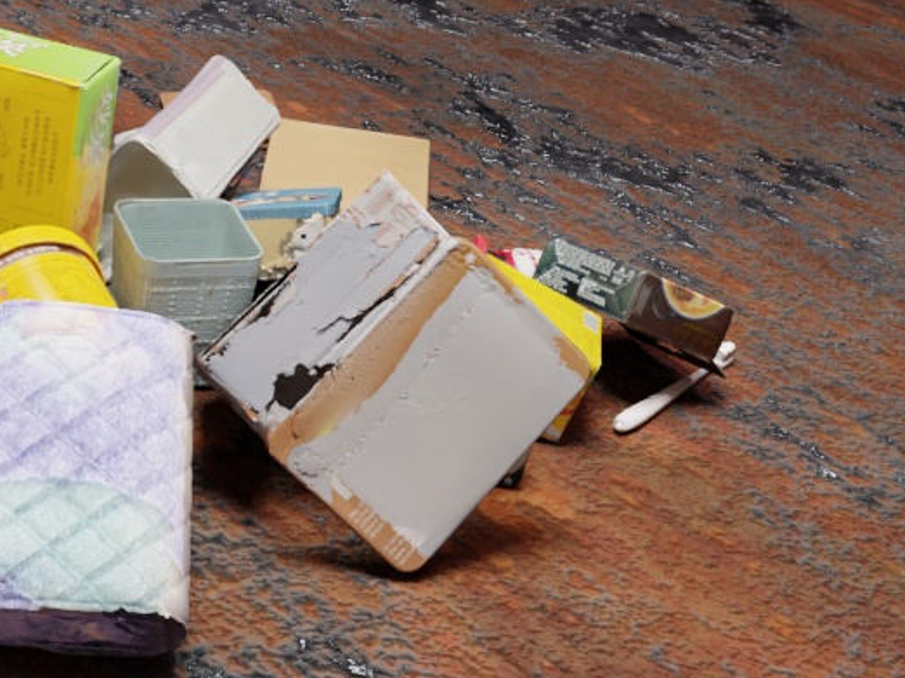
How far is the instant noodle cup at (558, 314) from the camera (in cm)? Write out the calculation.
Opposite edges: (492, 255), (552, 442)
Physical size ~ 14.1 cm
Size in pixels = sqrt((552 - 492)**2 + (442 - 255)**2) = 196 px
Focal length ~ 1590 px
Distance from the camera = focal length * physical size / size in pixels = 1590 * 14.1 / 196 = 114.4 cm
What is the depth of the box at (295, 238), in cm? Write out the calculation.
Opposite edges: (231, 203), (340, 203)
Physical size ~ 8.5 cm
Size in pixels = 340 - 231 = 109 px
Distance from the camera = focal length * physical size / size in pixels = 1590 * 8.5 / 109 = 124.0 cm
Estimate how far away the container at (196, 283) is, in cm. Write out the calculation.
Opposite edges: (111, 275), (259, 274)
Physical size ~ 10.5 cm
Size in pixels = sqrt((259 - 111)**2 + (275 - 274)**2) = 148 px
Distance from the camera = focal length * physical size / size in pixels = 1590 * 10.5 / 148 = 112.8 cm
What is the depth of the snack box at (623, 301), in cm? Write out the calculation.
Opposite edges: (539, 259), (724, 341)
Physical size ~ 15.4 cm
Size in pixels = sqrt((724 - 539)**2 + (341 - 259)**2) = 202 px
Distance from the camera = focal length * physical size / size in pixels = 1590 * 15.4 / 202 = 121.2 cm
